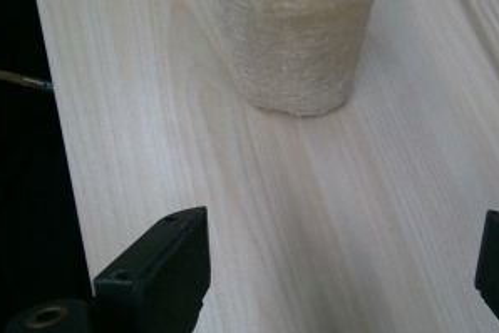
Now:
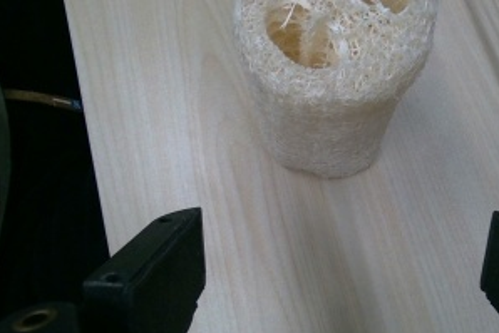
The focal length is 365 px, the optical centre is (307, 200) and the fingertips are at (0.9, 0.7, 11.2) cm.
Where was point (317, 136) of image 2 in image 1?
[284, 53]
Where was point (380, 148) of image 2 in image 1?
[353, 83]
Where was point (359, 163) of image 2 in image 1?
[332, 97]
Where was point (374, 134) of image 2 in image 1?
[345, 62]
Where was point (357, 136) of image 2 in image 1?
[326, 56]
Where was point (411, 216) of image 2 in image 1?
[392, 164]
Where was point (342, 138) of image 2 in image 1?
[310, 55]
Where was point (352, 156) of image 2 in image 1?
[324, 87]
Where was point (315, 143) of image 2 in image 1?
[283, 64]
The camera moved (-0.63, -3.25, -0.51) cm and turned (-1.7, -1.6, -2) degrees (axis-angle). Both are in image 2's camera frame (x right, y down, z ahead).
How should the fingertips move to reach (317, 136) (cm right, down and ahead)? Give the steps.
Same point in image 1: (284, 53)
Lens distortion: small
Corrected for the turn = (284, 53) rotated by (1.7, 1.6, 2) degrees = (299, 40)
Disparity in y = 40 − 136 = -96 px
Pixels from centre = 40 − 200 = -160 px
Depth = (focal length × move down − pixels from centre × move ahead) / disparity = (365 × (-3.25) − (-160) × (-0.51)) / (-96) = (-1186.25 − 81.6) / (-96) = -1267.85 / (-96) = 13.2 cm
Right of the camera = (x − centre x) × depth / focal length = (317 − 307) × 13.2 / 365 = 0.4 cm
Down from the camera = (y − centre y) × depth / focal length = (136 − 200) × 13.2 / 365 = -2.3 cm
Offset = (right, down, depth) − fingertips = (0.4, -2.3, 13.2) − (0.9, 0.7, 11.2) = (-0.5, -3.0, 2.0) cm
If I closed now, would that point be between the fingertips? no
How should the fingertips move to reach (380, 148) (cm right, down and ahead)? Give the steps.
Same point in image 1: (353, 83)
Lens distortion: small
Corrected for the turn = (353, 83) rotated by (1.7, 1.6, 2) degrees = (368, 72)
Disparity in y = 72 − 148 = -76 px
Pixels from centre = 72 − 200 = -128 px
Depth = (focal length × move down − pixels from centre × move ahead) / disparity = (365 × (-3.25) − (-128) × (-0.51)) / (-76) = (-1186.25 − 65.28) / (-76) = -1251.53 / (-76) = 16.5 cm
Right of the camera = (x − centre x) × depth / focal length = (380 − 307) × 16.5 / 365 = 3.3 cm
Down from the camera = (y − centre y) × depth / focal length = (148 − 200) × 16.5 / 365 = -2.4 cm
Offset = (right, down, depth) − fingertips = (3.3, -2.4, 16.5) − (0.9, 0.7, 11.2) = (2.4, -3.1, 5.3) cm
If I closed now, would that point be between the fingertips? no
